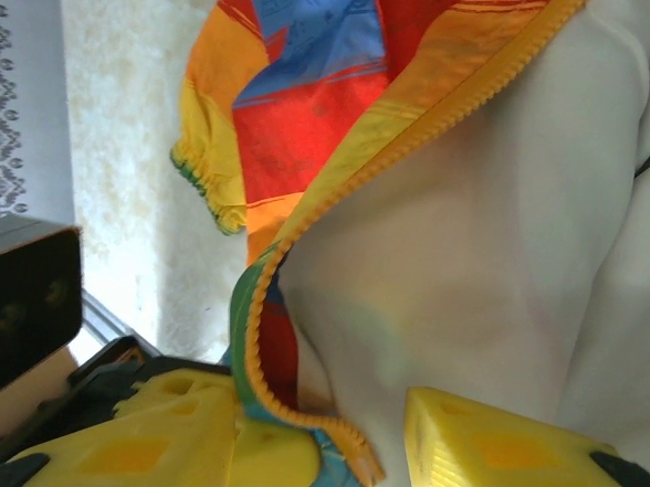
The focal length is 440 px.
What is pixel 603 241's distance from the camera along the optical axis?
5.28 inches

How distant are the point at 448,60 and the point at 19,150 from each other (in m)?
0.600

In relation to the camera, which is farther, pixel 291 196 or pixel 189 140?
pixel 189 140

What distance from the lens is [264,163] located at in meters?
0.238

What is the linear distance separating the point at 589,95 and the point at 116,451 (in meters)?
0.149

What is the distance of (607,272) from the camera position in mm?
149

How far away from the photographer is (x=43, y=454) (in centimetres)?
6.4

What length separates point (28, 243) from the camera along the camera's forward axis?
4.99 inches

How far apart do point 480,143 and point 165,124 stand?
28.8 cm

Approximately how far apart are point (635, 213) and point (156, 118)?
1.131 ft

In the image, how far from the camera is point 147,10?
351mm

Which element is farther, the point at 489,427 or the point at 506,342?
the point at 506,342

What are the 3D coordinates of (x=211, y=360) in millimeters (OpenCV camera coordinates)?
(-94, 97, 356)

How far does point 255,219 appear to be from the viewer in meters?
0.258

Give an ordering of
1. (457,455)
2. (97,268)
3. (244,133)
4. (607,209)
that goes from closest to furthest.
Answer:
(457,455), (607,209), (244,133), (97,268)

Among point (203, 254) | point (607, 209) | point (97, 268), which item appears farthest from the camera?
point (97, 268)

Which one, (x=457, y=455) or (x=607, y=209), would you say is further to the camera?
(x=607, y=209)

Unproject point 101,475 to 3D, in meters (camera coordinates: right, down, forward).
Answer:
(-0.032, 0.033, 0.060)

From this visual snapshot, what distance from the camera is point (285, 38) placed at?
232 millimetres

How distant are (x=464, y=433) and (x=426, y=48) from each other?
121mm

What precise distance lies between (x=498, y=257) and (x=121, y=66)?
0.394 meters

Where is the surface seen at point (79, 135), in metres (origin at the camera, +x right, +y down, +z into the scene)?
(-0.285, -0.126, 0.495)

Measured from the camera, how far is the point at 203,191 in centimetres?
30.6
